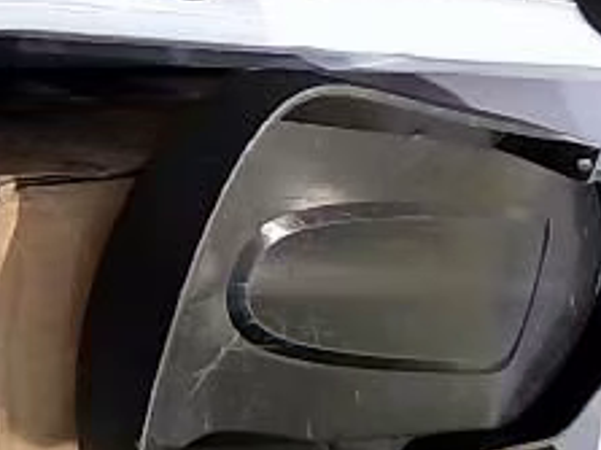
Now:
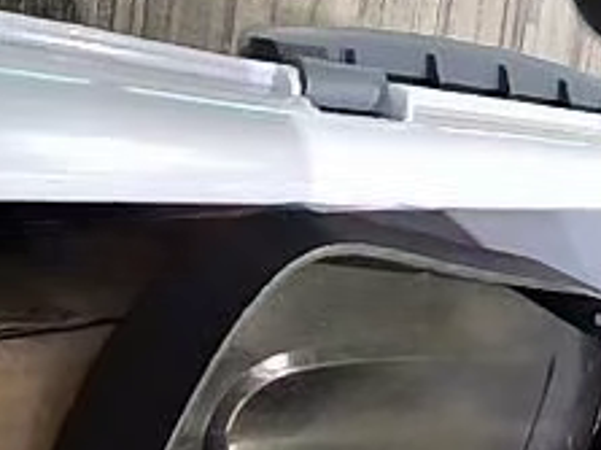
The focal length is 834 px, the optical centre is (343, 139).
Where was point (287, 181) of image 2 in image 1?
[291, 28]
